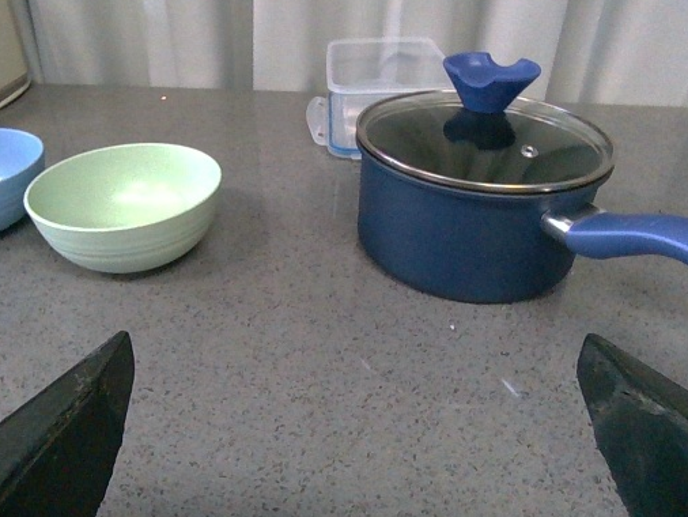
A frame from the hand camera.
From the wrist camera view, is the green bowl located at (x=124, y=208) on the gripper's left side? Yes
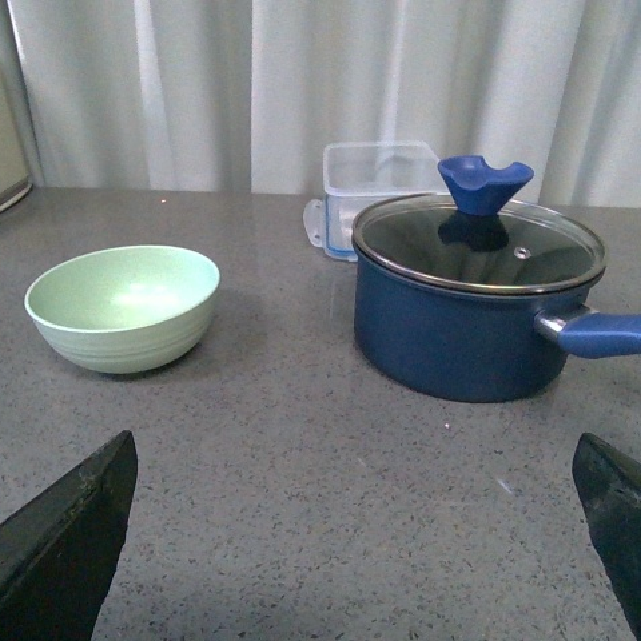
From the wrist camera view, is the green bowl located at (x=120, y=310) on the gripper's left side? Yes
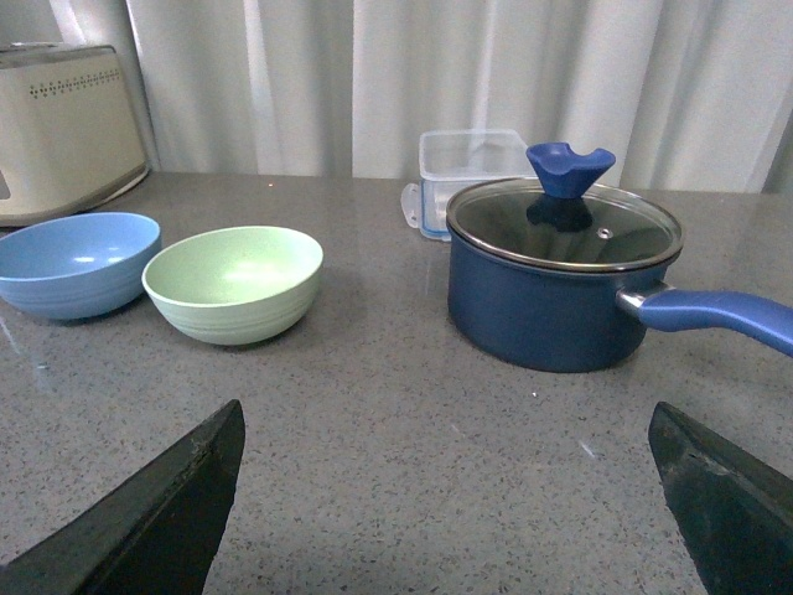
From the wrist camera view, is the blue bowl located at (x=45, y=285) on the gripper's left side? Yes
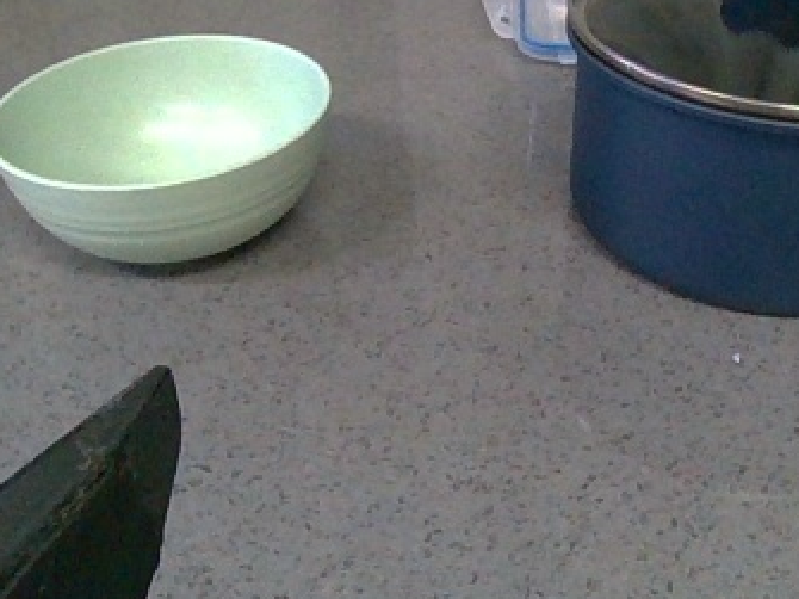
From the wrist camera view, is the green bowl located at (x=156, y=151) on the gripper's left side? Yes
